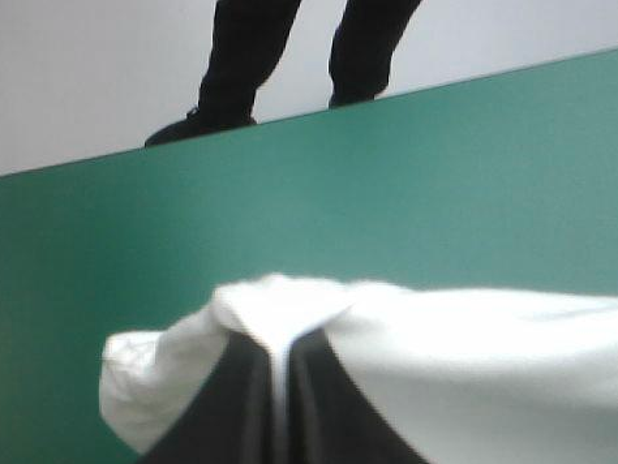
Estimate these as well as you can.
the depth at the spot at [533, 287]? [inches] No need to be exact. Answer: Close to 21 in.
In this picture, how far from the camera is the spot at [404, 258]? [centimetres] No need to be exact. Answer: The spot at [404, 258] sits about 56 cm away.
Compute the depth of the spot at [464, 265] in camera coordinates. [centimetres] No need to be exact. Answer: Its depth is about 56 cm.
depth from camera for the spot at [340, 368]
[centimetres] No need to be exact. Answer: Close to 10 cm.
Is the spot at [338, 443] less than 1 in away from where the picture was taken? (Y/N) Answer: N.
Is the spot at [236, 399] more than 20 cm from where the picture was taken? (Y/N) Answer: N.
